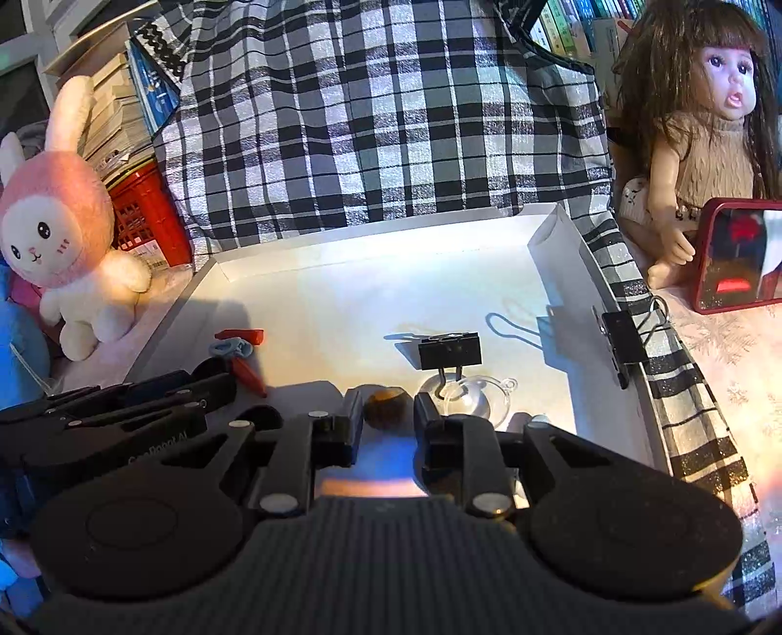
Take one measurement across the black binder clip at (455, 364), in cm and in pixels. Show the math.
Real size ~ 3.3 cm
Edges: (421, 369), (481, 361)
Apparent size = sqrt((481 - 421)**2 + (369 - 361)**2) = 61 px
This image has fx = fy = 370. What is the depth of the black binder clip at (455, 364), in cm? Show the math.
Distance from the camera = focal length * real size / apparent size = 370 * 3.3 / 61 = 20.0 cm
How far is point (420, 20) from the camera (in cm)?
21.9
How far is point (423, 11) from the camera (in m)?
0.215
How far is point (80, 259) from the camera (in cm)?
28.0
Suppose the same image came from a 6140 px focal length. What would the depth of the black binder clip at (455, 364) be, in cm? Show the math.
Distance from the camera = focal length * real size / apparent size = 6140 * 3.3 / 61 = 332.2 cm
